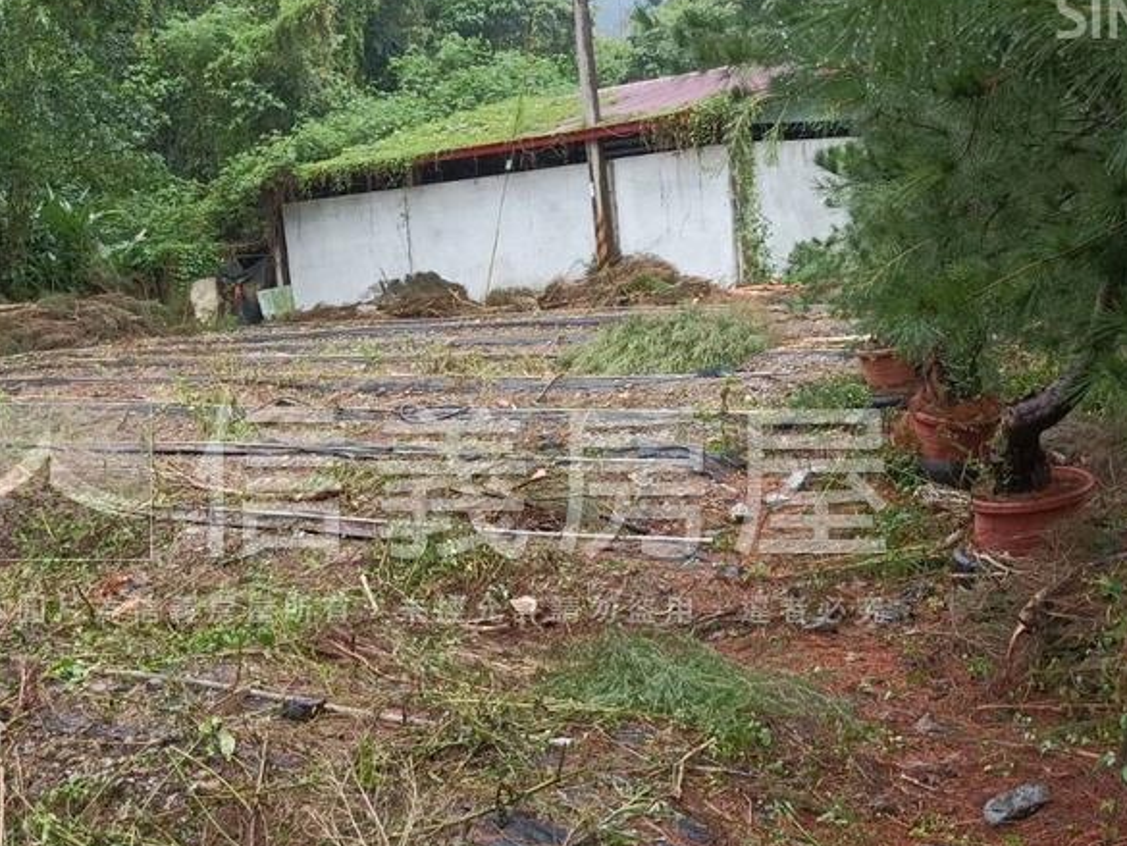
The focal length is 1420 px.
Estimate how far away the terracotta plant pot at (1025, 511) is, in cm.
431.6
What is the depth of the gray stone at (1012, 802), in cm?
306.6
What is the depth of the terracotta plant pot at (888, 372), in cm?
628.9
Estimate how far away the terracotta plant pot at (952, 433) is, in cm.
511.3
